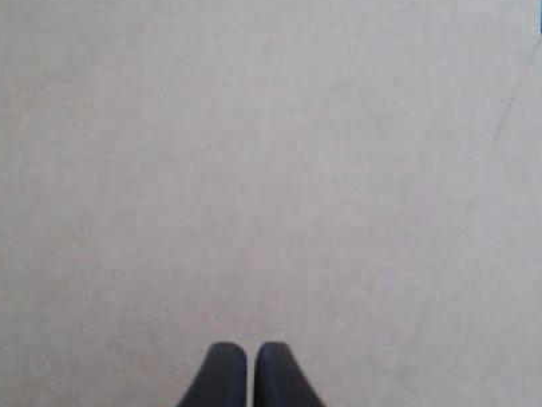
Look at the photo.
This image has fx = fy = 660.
Prompt: how far away is the flat brown box at pixel (217, 126) from the camera in this shot
(A) 9 centimeters
(B) 23 centimeters
(C) 14 centimeters
(D) 36 centimeters
Response: B

Prompt: how about the spot at (309, 263), is it farther than 50 centimeters from the camera
(A) No
(B) Yes
Response: A

Prompt: Find the depth of the spot at (117, 177).
(A) 22 centimeters
(B) 33 centimeters
(C) 48 centimeters
Response: A

Prompt: How far is the spot at (12, 141) from me, looking through this camera?
(A) 22 centimeters
(B) 31 centimeters
Response: A

